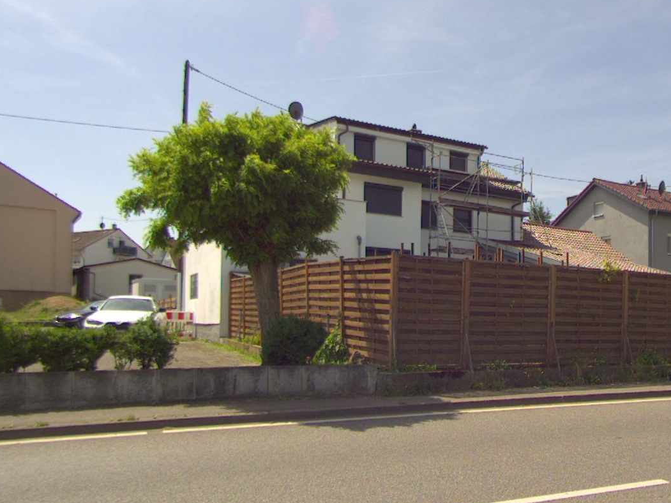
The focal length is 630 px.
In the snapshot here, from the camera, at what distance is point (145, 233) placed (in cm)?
1127

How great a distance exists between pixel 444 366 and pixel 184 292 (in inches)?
688

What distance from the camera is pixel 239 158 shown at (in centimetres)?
895

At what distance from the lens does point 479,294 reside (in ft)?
35.2

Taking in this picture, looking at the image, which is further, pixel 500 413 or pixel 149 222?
pixel 149 222

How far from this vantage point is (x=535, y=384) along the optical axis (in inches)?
399

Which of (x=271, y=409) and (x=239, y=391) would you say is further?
(x=239, y=391)

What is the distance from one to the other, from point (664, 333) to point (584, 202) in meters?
31.1

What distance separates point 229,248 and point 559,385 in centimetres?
582

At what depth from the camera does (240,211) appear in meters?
9.71

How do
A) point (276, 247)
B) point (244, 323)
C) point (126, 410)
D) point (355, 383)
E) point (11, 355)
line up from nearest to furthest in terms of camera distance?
point (126, 410), point (11, 355), point (355, 383), point (276, 247), point (244, 323)

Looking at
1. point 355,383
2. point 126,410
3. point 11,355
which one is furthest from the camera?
point 355,383

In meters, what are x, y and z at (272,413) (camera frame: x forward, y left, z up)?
(8.11, 0.78, -1.98)

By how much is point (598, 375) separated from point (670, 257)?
30.5 metres

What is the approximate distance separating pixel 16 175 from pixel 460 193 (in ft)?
119

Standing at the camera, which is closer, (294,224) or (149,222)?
(294,224)

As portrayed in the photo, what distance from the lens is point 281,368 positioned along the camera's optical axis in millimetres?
9612

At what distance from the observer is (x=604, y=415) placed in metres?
7.96

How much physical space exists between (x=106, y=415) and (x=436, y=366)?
4817 mm

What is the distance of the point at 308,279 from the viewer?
13438 millimetres

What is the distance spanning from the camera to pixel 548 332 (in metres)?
11.1

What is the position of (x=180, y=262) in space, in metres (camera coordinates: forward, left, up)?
(26.93, 6.06, -0.48)

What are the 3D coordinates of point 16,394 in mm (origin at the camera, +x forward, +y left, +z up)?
(8662, 3951, -1757)
